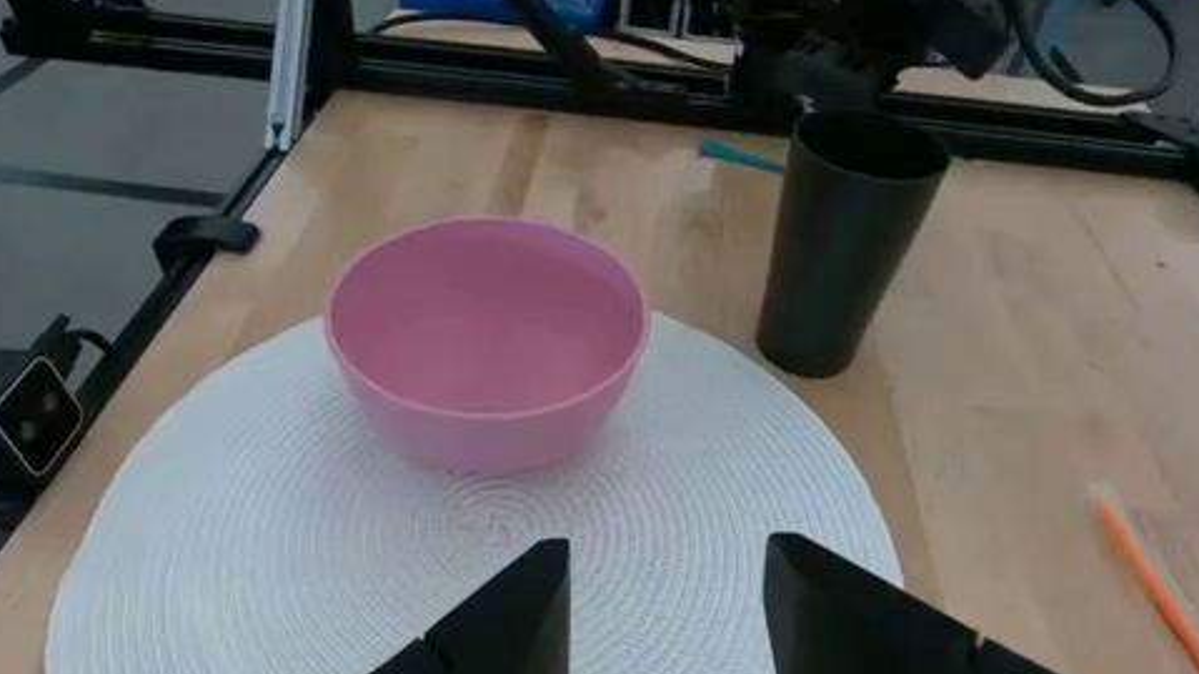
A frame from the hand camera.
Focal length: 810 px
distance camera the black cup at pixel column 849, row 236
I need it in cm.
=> Approx. 40.1 cm.
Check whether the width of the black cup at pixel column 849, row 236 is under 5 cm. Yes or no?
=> No.
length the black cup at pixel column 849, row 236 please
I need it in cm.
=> Approx. 14.2 cm.
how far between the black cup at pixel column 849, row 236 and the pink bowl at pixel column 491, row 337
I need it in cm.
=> Approx. 19.2 cm.
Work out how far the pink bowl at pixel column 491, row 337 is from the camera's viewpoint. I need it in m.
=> Approx. 0.440 m.
